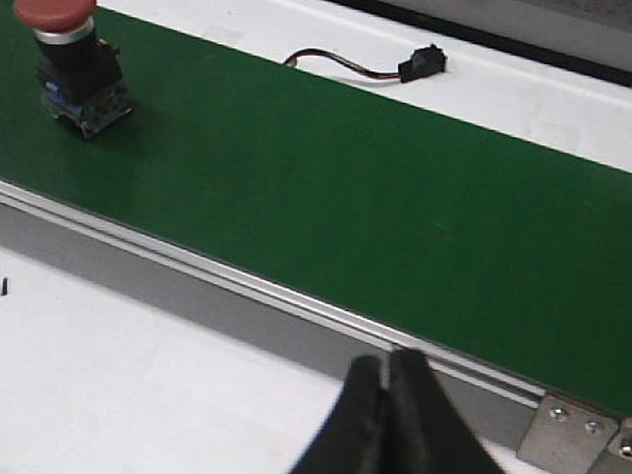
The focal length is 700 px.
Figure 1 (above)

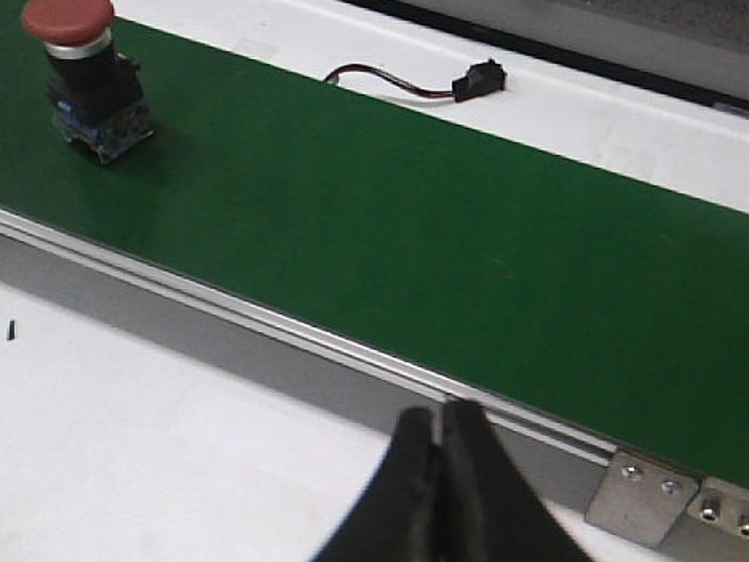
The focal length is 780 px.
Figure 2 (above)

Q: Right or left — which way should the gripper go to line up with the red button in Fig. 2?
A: left
